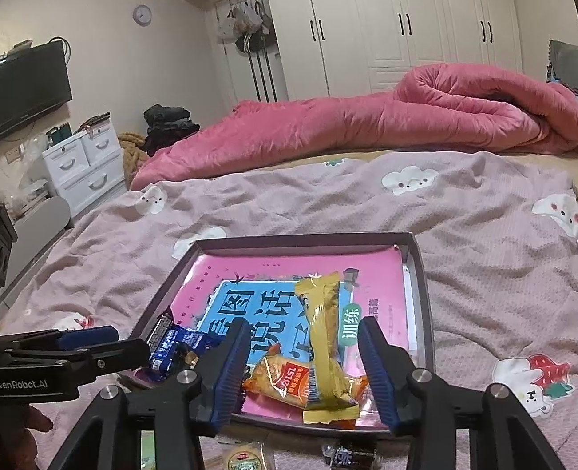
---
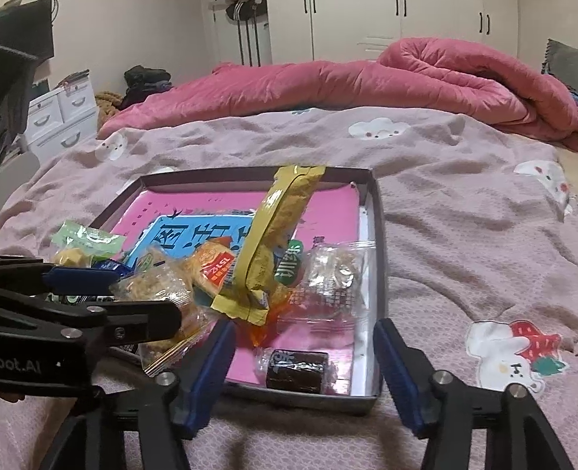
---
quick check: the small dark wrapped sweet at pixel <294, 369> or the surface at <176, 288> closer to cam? small dark wrapped sweet at pixel <294, 369>
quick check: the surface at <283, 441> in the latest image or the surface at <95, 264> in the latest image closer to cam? surface at <283, 441> in the latest image
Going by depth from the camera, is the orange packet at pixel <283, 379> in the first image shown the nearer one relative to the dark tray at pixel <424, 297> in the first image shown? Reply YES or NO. YES
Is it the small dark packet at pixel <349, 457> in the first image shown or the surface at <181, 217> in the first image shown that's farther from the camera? surface at <181, 217> in the first image shown
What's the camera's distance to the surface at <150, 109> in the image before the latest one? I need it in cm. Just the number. 196.7
